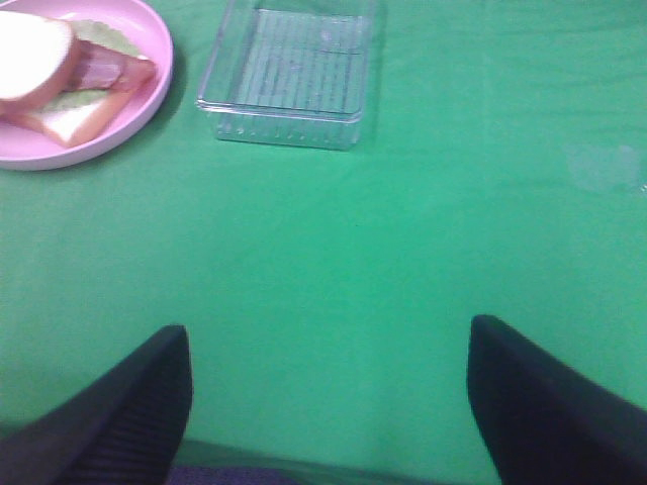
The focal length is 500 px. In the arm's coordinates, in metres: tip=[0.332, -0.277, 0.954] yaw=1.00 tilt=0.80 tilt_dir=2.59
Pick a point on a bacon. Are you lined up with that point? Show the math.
Bacon: pixel (102, 68)
Spot straight below the gripper: (318, 422)
Gap right in the image ≈ -0.186 m
Gap up in the image ≈ 0.284 m
Image right, in the arm's axes = (cos(yaw), sin(yaw)) = (cos(1.00), sin(1.00)) = (0.540, 0.841)
Image up, in the arm's axes = (-sin(yaw), cos(yaw)) = (-0.841, 0.540)
Move = gap right × image right + gap up × image up = -0.186 × (0.540, 0.841) + 0.284 × (-0.841, 0.540) = (-0.339, -0.003) m
Goal = tip + move = (0.332, -0.277) + (-0.339, -0.003) = (-0.007, -0.280) m
Distance to move = √((-0.339)² + (-0.003)²) = 0.339 m
Lined up (within 0.02 m)? 0.339 ≥ 0.02, so no
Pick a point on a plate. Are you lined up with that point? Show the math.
Plate: pixel (25, 151)
Spot straight below the gripper: (318, 422)
Gap right in the image ≈ -0.245 m
Gap up in the image ≈ 0.213 m
Image right, in the arm's axes = (cos(yaw), sin(yaw)) = (cos(1.00), sin(1.00)) = (0.540, 0.841)
Image up, in the arm's axes = (-sin(yaw), cos(yaw)) = (-0.841, 0.540)
Move = gap right × image right + gap up × image up = -0.245 × (0.540, 0.841) + 0.213 × (-0.841, 0.540) = (-0.311, -0.091) m
Goal = tip + move = (0.332, -0.277) + (-0.311, -0.091) = (0.021, -0.368) m
Distance to move = √((-0.311)² + (-0.091)²) = 0.324 m
Lined up (within 0.02 m)? 0.324 ≥ 0.02, so no
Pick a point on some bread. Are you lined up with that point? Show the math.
Bread: pixel (34, 76)
Spot straight below the gripper: (318, 422)
Gap right in the image ≈ -0.225 m
Gap up in the image ≈ 0.254 m
Image right, in the arm's axes = (cos(yaw), sin(yaw)) = (cos(1.00), sin(1.00)) = (0.540, 0.841)
Image up, in the arm's axes = (-sin(yaw), cos(yaw)) = (-0.841, 0.540)
Move = gap right × image right + gap up × image up = -0.225 × (0.540, 0.841) + 0.254 × (-0.841, 0.540) = (-0.335, -0.052) m
Goal = tip + move = (0.332, -0.277) + (-0.335, -0.052) = (-0.003, -0.329) m
Distance to move = √((-0.335)² + (-0.052)²) = 0.339 m
Lined up (within 0.02 m)? 0.339 ≥ 0.02, so no
